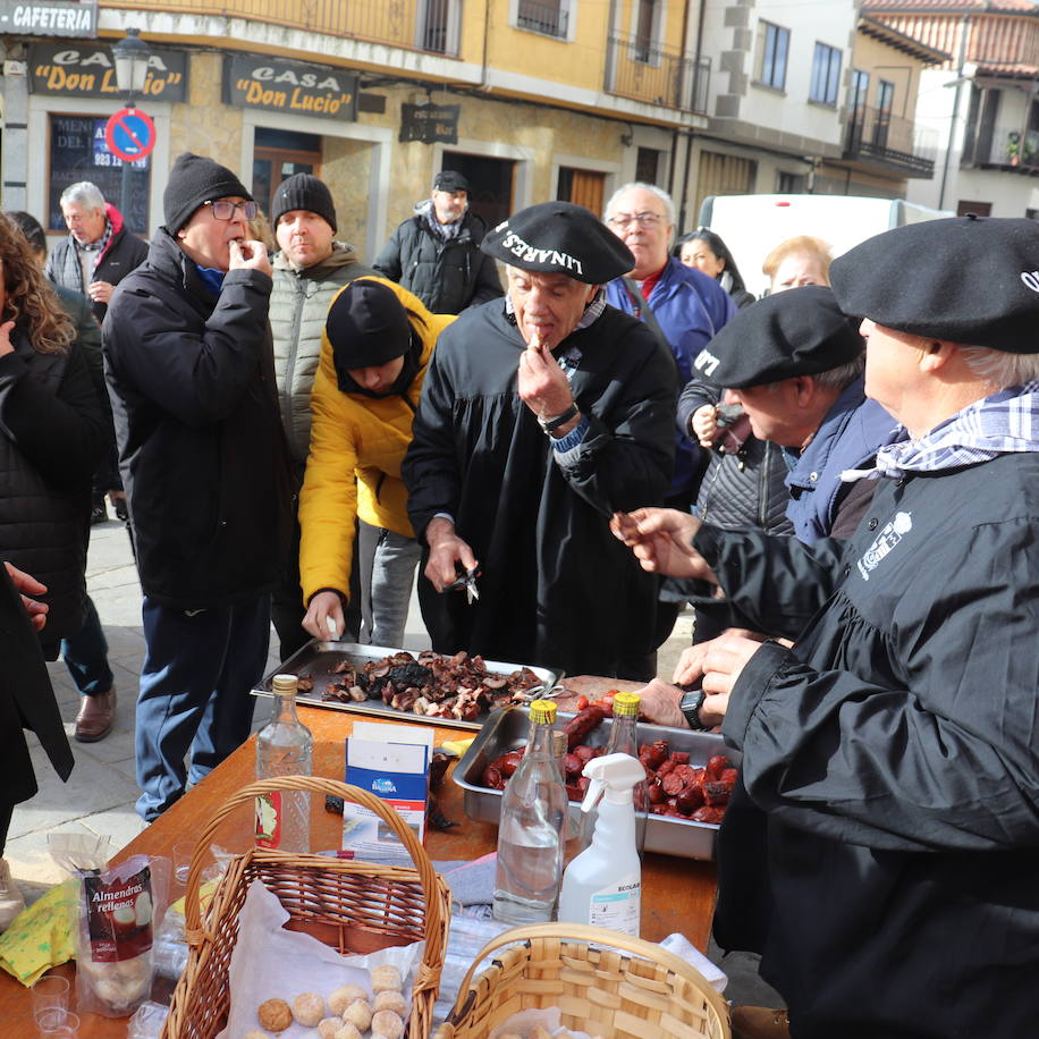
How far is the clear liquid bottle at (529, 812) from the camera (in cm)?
191.7
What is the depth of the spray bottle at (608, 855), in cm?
179.0
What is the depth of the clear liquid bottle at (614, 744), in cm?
209.8
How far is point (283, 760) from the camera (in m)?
2.193
